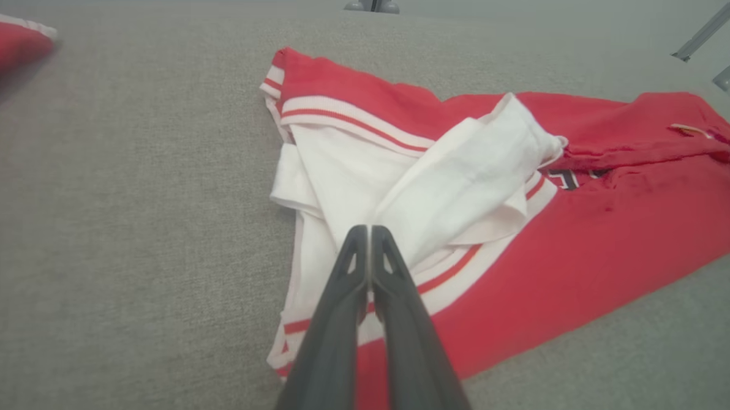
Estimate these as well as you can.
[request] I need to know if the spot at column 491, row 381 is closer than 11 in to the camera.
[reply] yes
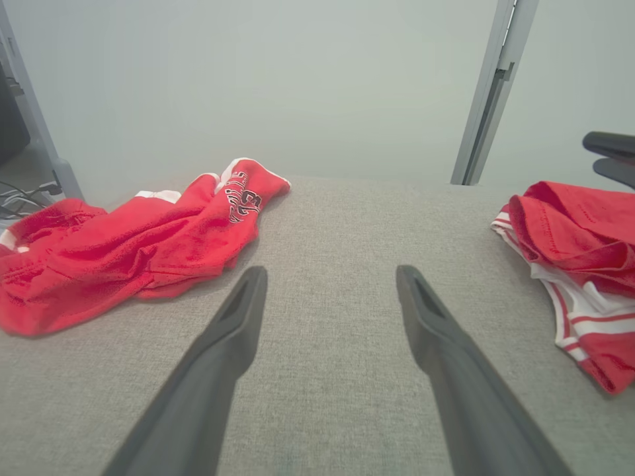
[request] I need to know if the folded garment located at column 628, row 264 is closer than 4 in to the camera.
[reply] no
